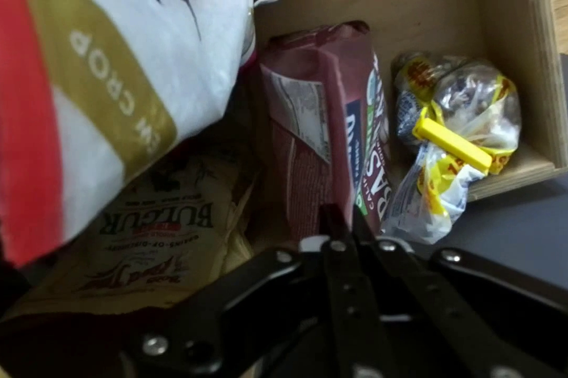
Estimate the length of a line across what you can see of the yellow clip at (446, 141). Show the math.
Real span: about 5.6 cm
Edges: (418, 120), (488, 172)
Span in pixels = sqrt((488 - 418)^2 + (172 - 120)^2) = 87 px
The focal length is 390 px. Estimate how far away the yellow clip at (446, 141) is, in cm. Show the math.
Distance from the camera = focal length * real span / span in pixels = 390 * 5.6 / 87 = 25.1 cm
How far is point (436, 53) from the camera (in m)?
0.31
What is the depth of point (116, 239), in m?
0.28
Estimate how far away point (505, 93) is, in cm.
25.1
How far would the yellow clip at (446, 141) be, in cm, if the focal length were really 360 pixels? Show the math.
Distance from the camera = focal length * real span / span in pixels = 360 * 5.6 / 87 = 23.2 cm
